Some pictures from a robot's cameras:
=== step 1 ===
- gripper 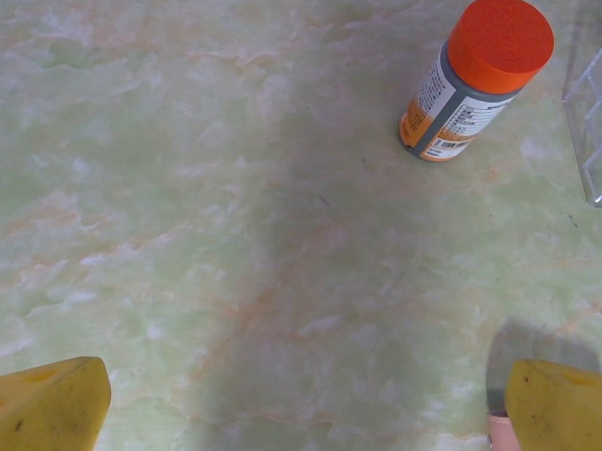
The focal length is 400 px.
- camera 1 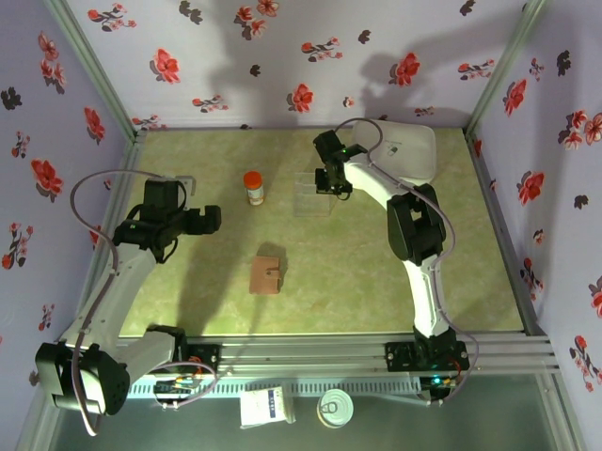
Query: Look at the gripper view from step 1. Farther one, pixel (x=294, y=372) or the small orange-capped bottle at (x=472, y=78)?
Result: Pixel (x=294, y=372) is the farther one.
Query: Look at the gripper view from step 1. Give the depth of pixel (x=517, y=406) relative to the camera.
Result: Close to 9.0 cm.
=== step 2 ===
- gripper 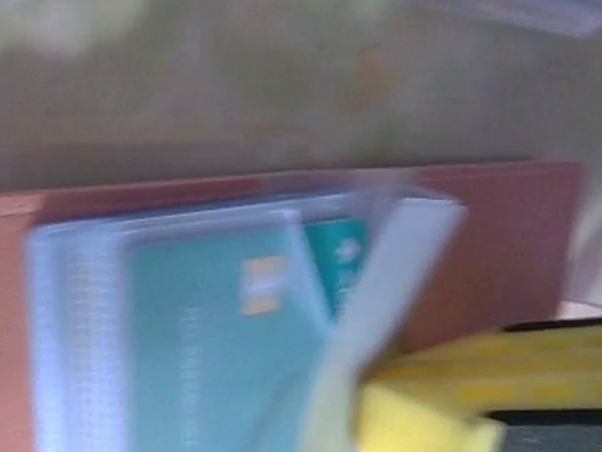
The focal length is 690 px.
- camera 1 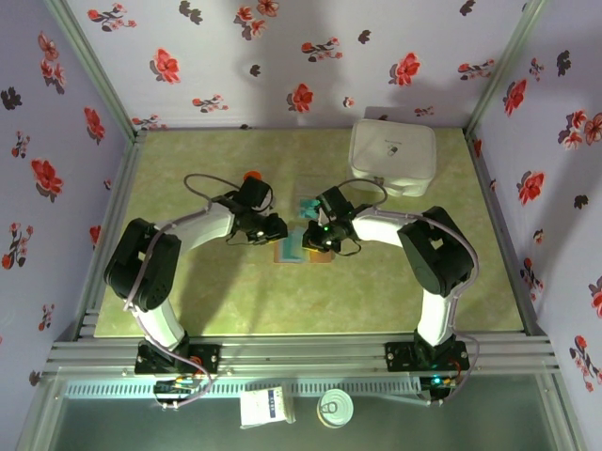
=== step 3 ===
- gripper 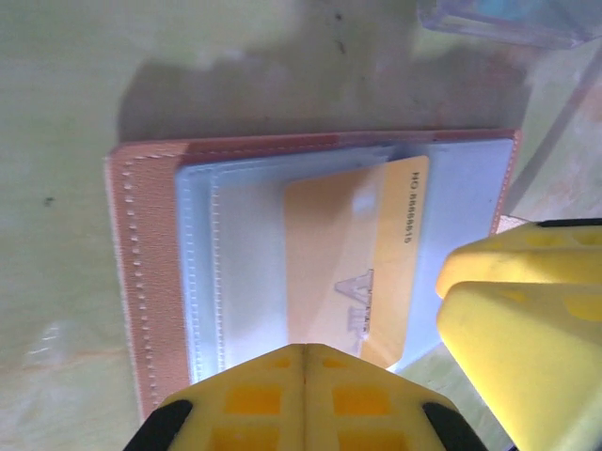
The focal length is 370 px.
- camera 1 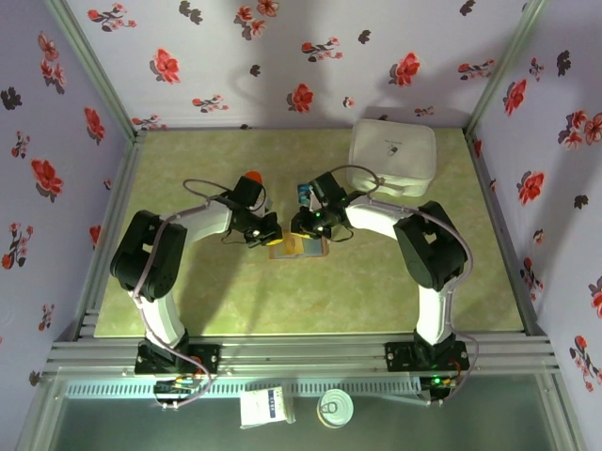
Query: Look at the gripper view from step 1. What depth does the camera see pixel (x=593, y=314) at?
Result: It's roughly 28.1 cm from the lens.
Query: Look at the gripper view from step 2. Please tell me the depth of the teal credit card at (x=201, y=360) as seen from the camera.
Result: 12.2 cm or so.
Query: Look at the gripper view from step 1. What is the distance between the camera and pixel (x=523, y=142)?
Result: The camera is 31.7 cm from pixel (x=523, y=142).
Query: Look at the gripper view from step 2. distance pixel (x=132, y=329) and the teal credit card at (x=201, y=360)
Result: approx 1.5 cm
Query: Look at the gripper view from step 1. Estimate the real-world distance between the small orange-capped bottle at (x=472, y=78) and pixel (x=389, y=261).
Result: My estimate is 12.8 cm.
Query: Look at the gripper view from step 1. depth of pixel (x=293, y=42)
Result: Somewhere near 33.0 cm.
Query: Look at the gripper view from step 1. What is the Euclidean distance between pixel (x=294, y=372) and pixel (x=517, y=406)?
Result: I get 18.5 cm.
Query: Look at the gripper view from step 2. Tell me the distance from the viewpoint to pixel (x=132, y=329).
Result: Somewhere near 11.3 cm.
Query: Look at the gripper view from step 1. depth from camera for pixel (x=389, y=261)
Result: I'd say 28.3 cm.
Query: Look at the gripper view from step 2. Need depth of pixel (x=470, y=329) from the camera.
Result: Pixel (x=470, y=329) sits about 17.9 cm away.
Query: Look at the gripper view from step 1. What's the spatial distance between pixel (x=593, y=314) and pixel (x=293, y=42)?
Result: Looks like 30.8 cm.
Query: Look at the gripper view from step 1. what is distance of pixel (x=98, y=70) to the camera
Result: It's roughly 31.1 cm from the lens.
